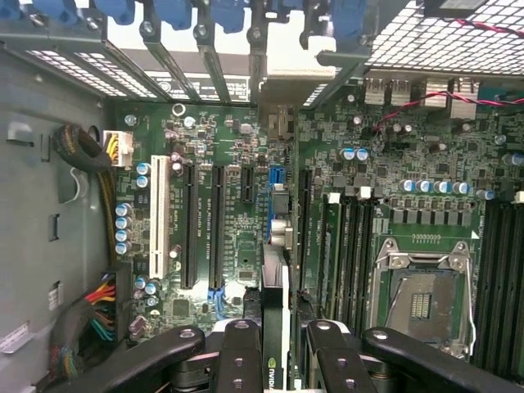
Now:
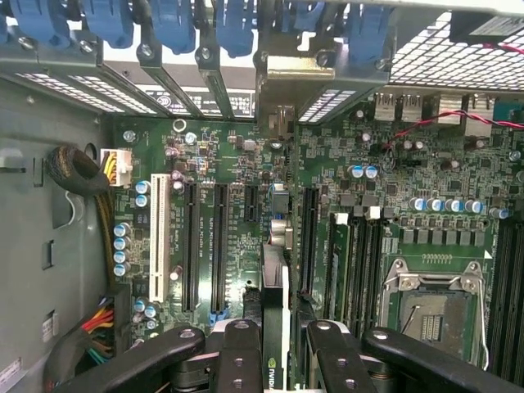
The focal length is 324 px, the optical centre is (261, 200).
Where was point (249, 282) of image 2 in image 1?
[245, 261]
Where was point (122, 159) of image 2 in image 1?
[123, 140]
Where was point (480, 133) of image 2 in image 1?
[465, 116]
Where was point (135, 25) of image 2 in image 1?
[137, 3]
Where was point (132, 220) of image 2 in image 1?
[133, 201]
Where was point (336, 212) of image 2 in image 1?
[328, 193]
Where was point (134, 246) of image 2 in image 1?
[135, 226]
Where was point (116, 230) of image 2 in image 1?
[118, 210]
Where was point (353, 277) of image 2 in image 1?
[345, 256]
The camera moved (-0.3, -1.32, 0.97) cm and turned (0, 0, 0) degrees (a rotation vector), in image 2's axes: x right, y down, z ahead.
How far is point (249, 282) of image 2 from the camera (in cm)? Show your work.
Same point in image 1: (245, 261)
Lens distortion: small
With the camera's turn undone = (245, 261) rotated by (0, 0, 0) degrees = (245, 261)
Disparity in y = 261 − 282 = -21 px
Pixels from centre = 261 − 200 = 61 px
Depth = (focal length × move down − pixels from centre × move ahead) ÷ disparity = (324 × (-1.32) − 61 × 0.97) ÷ (-21) = (-427.68 − 59.17) ÷ (-21) = -486.85 ÷ (-21) = 23.2 cm
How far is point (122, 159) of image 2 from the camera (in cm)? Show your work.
Same point in image 1: (123, 140)
Lens distortion: small
With the camera's turn undone = (123, 140) rotated by (0, 0, 0) degrees = (123, 140)
Disparity in y = 140 − 159 = -19 px
Pixels from centre = 140 − 200 = -60 px
Depth = (focal length × move down − pixels from centre × move ahead) ÷ disparity = (324 × (-1.32) − (-60) × 0.97) ÷ (-19) = (-427.68 − (-58.2)) ÷ (-19) = -369.48 ÷ (-19) = 19.4 cm
